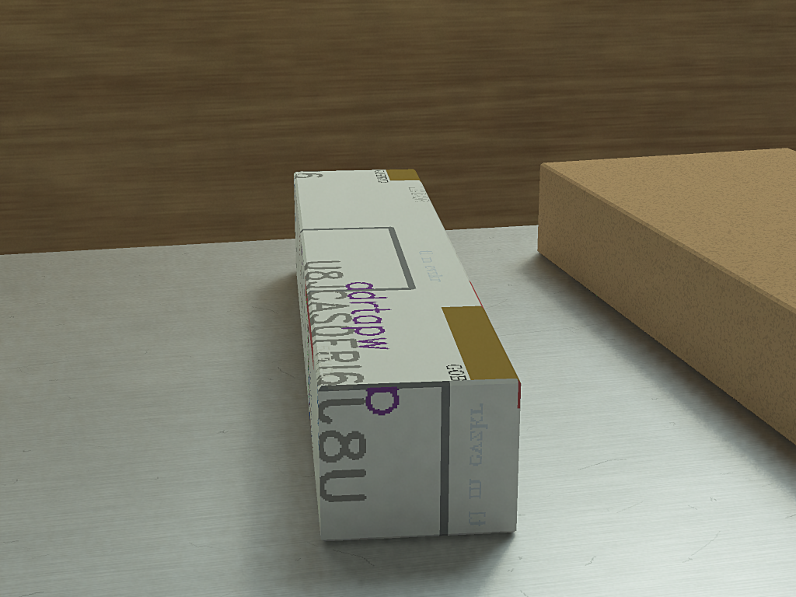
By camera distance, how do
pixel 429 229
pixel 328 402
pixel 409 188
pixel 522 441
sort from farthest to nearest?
pixel 409 188
pixel 429 229
pixel 522 441
pixel 328 402

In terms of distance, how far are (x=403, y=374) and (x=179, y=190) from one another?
49.3 cm

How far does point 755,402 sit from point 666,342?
5.2 centimetres

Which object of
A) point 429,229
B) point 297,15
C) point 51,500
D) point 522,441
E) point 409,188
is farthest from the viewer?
point 297,15

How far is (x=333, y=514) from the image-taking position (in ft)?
0.937

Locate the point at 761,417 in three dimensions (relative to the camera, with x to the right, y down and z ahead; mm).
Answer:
(94, 31, 349)

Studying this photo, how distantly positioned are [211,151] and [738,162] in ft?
1.151

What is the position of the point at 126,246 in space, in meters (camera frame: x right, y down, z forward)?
(-0.153, -0.030, 0.758)

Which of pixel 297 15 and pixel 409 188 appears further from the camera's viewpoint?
pixel 297 15

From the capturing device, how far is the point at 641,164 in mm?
484

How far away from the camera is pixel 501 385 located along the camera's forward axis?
0.919 feet

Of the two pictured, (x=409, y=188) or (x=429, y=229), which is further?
(x=409, y=188)

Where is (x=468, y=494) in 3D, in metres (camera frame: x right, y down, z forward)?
(0.015, 0.042, 0.287)

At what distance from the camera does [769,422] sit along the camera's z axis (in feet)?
1.133

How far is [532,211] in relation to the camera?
80.1 cm

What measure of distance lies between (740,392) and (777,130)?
49.7 centimetres

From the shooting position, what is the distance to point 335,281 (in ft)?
1.131

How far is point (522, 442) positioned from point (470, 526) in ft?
0.168

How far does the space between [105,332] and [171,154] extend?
1.137 feet

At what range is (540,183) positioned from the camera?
0.488 meters

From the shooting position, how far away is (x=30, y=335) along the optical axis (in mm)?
412

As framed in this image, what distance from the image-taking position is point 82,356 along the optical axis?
15.53 inches
